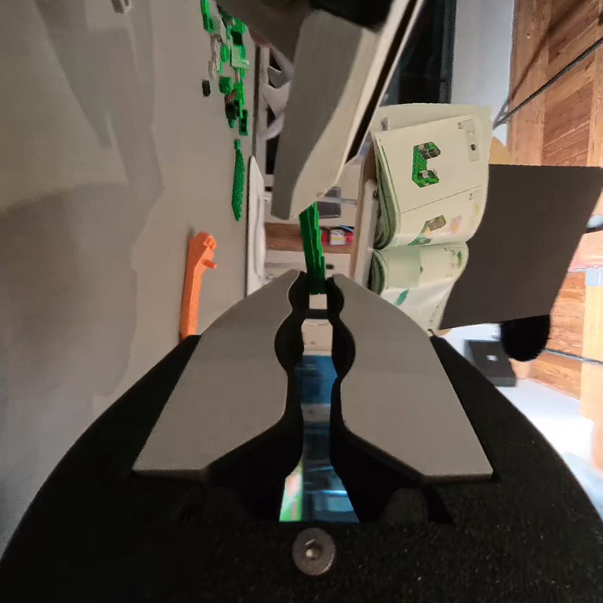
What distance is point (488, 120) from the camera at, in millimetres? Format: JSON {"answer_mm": 491}
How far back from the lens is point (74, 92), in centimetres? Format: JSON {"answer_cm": 10.7}
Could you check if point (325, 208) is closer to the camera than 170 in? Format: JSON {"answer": true}
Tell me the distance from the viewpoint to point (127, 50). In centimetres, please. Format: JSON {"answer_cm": 13.7}
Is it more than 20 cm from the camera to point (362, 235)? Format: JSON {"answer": true}
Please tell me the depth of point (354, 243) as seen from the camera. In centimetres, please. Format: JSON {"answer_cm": 51.7}
